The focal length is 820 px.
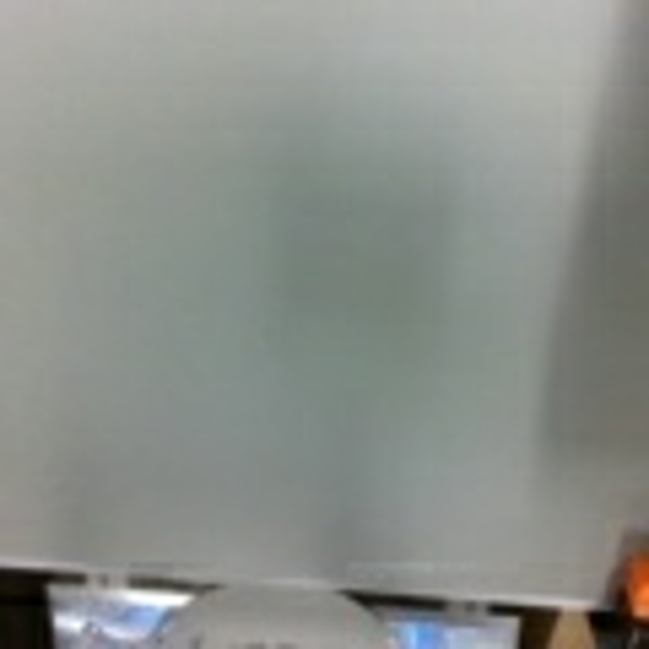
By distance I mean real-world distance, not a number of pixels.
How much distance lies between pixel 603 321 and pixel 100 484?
0.179 meters

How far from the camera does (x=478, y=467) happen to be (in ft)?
0.907

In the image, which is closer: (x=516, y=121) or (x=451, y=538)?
(x=516, y=121)

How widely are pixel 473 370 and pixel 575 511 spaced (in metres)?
0.065

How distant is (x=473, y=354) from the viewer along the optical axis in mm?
257

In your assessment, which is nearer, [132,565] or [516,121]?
[516,121]

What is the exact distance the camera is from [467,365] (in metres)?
0.259

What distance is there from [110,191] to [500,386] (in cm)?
13.4

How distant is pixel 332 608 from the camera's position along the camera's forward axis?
43.7 centimetres

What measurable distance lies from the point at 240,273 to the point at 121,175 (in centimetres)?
4.4

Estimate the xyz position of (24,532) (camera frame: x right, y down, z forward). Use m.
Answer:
(-0.119, 0.067, 0.302)

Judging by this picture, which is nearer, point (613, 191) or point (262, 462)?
point (613, 191)

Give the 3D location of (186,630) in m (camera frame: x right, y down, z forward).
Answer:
(-0.087, 0.149, 0.440)

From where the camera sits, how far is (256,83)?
229 mm

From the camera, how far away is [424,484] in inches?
11.08

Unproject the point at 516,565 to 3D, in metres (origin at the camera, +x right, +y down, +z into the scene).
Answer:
(0.059, 0.077, 0.292)

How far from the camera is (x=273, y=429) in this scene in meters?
0.276

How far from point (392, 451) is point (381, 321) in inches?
1.91

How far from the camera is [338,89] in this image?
0.227 meters

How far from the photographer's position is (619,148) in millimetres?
228

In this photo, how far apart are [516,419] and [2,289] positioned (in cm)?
16.9
